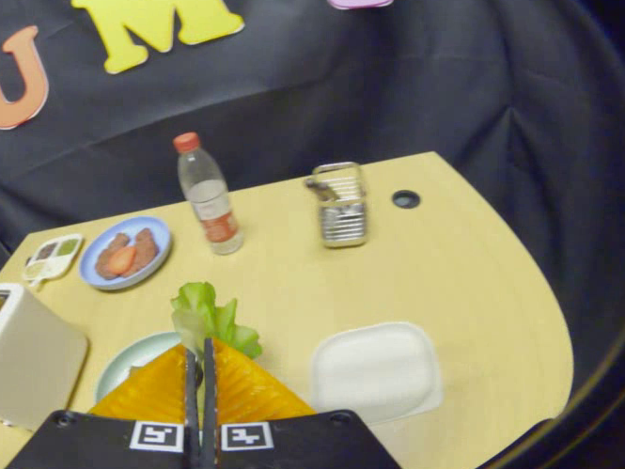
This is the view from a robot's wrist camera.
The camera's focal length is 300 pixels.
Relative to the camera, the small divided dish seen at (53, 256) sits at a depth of 51.6 cm.
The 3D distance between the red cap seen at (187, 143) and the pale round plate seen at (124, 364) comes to 36.3 cm.
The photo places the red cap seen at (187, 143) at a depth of 36.7 cm.
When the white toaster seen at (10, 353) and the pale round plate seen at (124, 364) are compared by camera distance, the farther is the pale round plate.
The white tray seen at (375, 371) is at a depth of 31.6 cm.
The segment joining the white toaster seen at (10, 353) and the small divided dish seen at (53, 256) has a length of 44.0 cm.
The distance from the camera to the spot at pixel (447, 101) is 72.9 cm.
